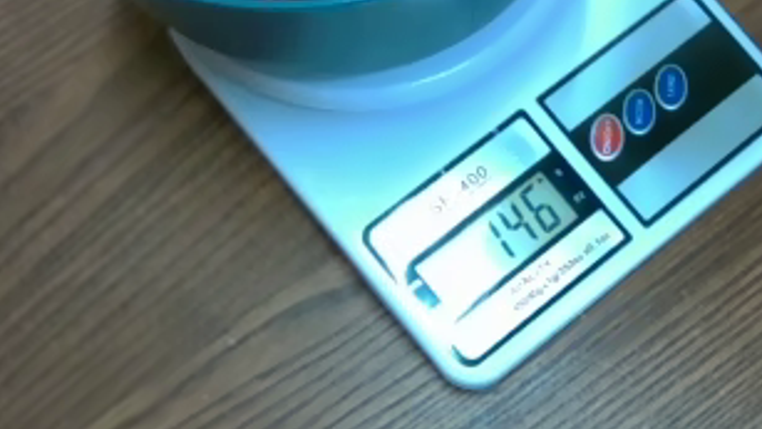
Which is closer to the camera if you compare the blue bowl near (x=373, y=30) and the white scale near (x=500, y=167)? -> the blue bowl
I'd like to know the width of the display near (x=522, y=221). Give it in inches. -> I'd put it at 0.8 in.
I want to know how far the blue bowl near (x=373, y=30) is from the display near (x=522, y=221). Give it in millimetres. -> Just about 81 mm.
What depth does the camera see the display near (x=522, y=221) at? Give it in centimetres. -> That's 25.8 cm.
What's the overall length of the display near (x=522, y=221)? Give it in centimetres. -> It's 5.1 cm long.
